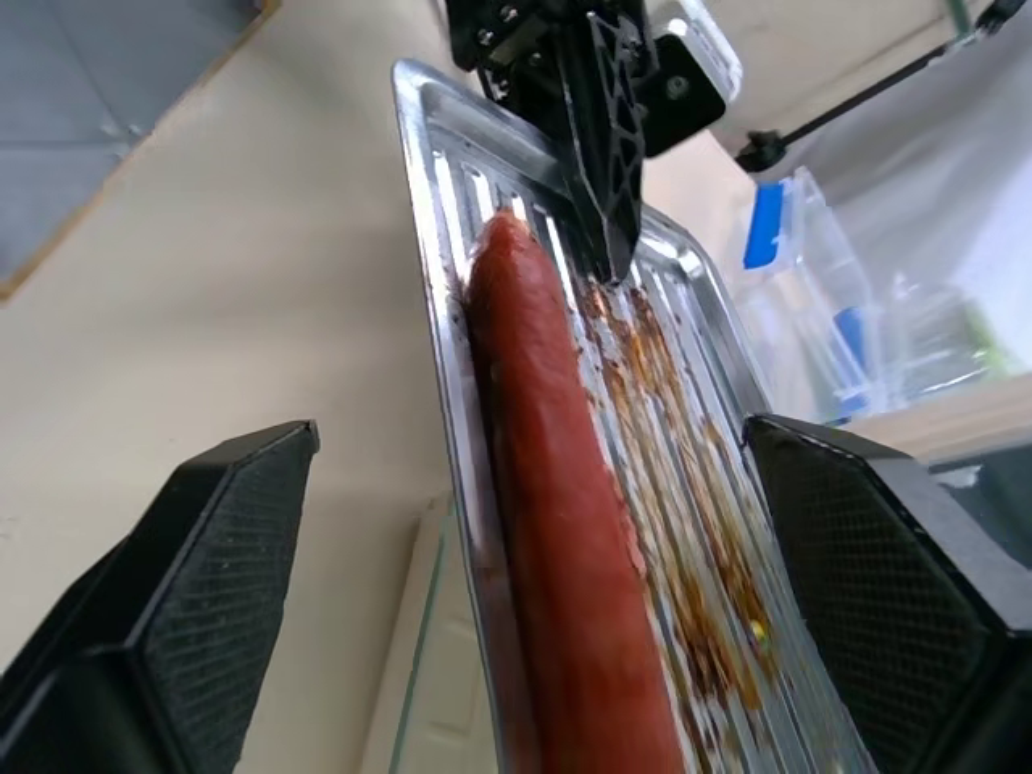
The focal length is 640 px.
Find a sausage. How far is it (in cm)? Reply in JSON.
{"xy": [549, 534], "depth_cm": 9.4}
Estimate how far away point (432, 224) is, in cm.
13.3
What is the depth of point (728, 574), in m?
0.164
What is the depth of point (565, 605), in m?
0.089
